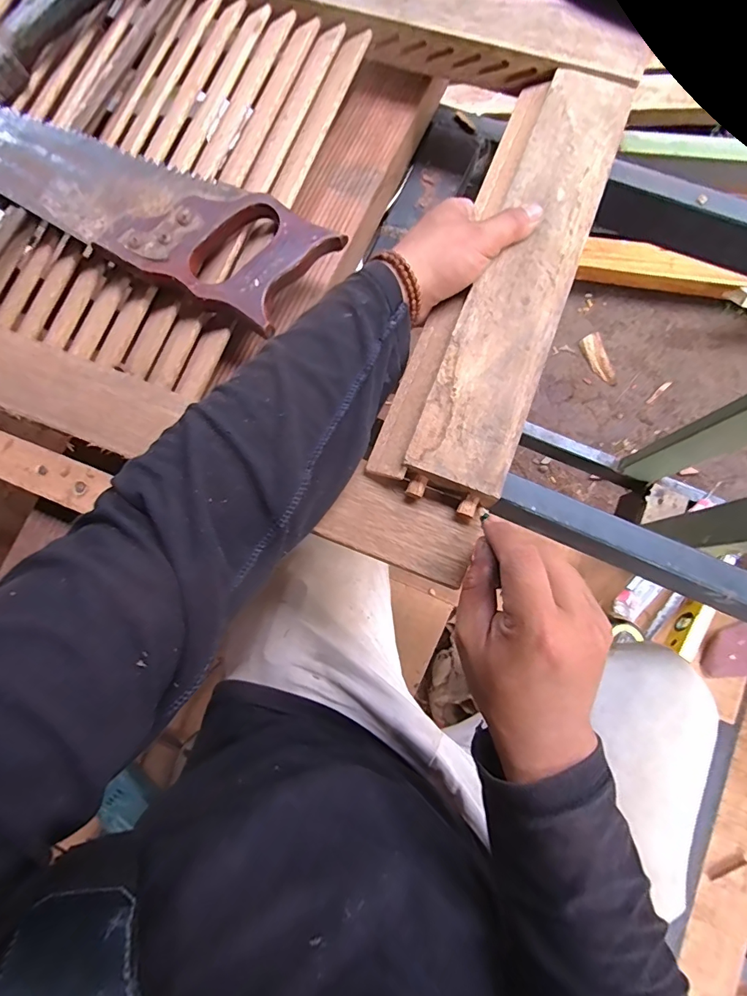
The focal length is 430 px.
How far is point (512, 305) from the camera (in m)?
0.325
